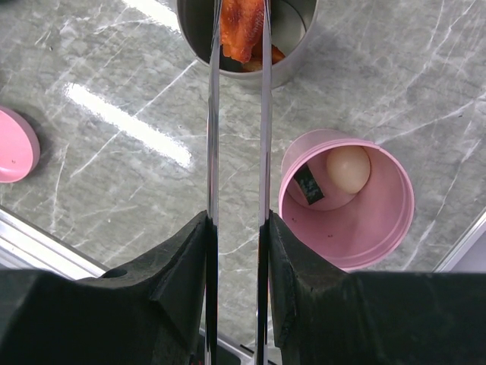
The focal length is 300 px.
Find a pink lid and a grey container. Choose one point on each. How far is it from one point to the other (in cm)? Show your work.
Pink lid: pixel (19, 142), depth ≈ 42.3 cm
Grey container: pixel (294, 17), depth ≈ 34.6 cm
Gap in the image plane ≈ 40.5 cm
Depth gap = 42.3 − 34.6 = 7.7 cm
Total distance = √(gap in the image plane² + depth gap²) = √(40.5² + 7.7²) = 41.2 cm
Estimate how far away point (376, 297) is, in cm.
3.2
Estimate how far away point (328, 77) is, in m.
0.358
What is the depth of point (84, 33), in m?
0.383
